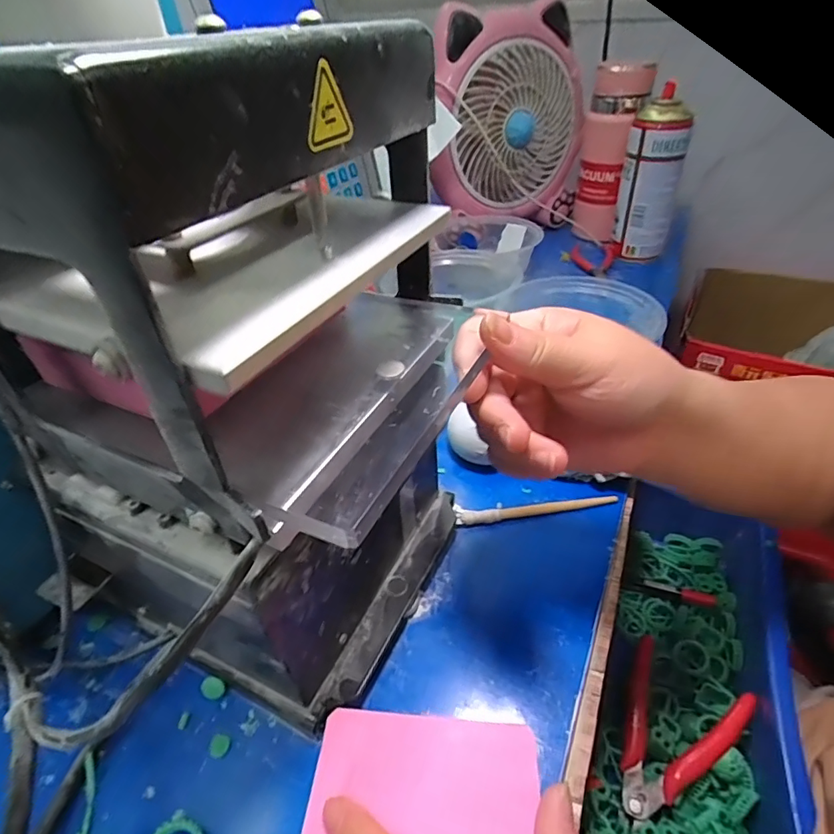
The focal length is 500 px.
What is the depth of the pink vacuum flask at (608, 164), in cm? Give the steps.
Edge pixels: (630, 62), (584, 239)
True span across the line of sight ≈ 23.8 cm
Apparent span = √((630 − 584)² + (239 − 62)²) = 183 px
Distance = focal length × true span ÷ apparent span = 500 × 23.8 ÷ 183 = 65.0 cm
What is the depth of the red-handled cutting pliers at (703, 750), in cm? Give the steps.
Edge pixels: (650, 636), (639, 821)
True span across the line of sight ≈ 12.5 cm
Apparent span = √((650 − 639)² + (821 − 636)²) = 185 px
Distance = focal length × true span ÷ apparent span = 500 × 12.5 ÷ 185 = 33.8 cm
